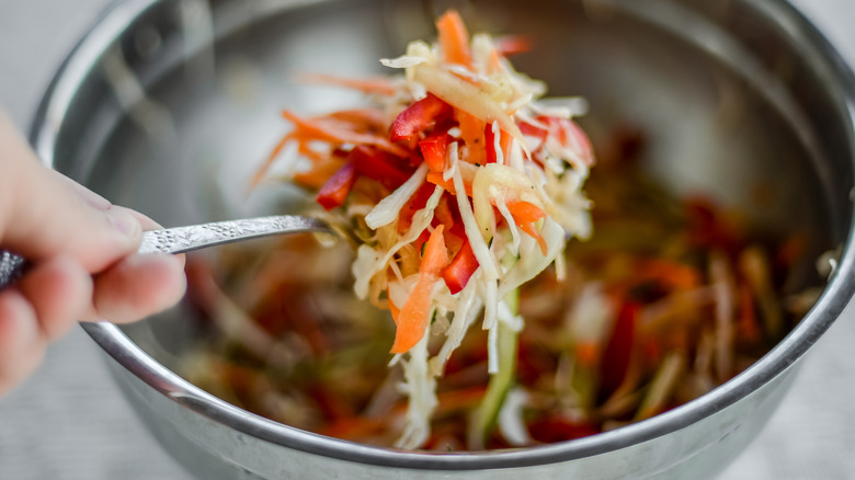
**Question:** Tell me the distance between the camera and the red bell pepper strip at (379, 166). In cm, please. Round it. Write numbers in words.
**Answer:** thirty-six centimetres

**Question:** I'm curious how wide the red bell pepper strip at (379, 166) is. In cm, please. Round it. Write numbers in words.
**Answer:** one centimetre

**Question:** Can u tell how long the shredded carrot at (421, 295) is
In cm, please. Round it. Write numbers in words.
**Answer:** four centimetres

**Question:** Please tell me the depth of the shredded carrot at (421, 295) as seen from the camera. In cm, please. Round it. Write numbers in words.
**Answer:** thirty-four centimetres

